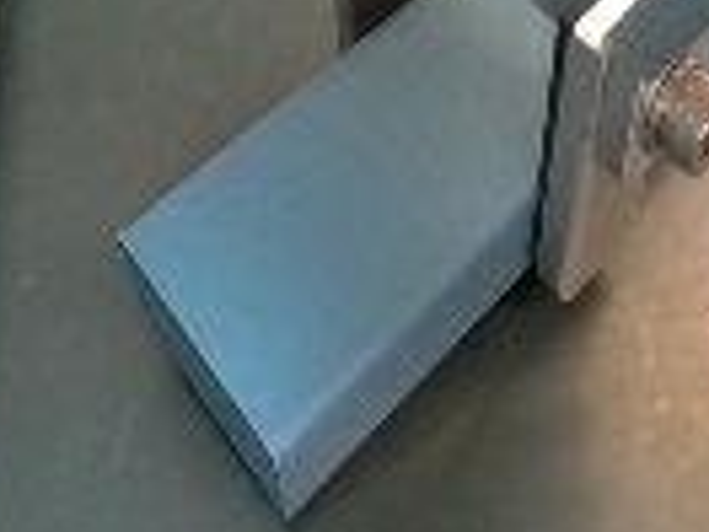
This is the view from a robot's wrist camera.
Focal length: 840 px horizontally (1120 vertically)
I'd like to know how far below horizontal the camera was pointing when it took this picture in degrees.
51
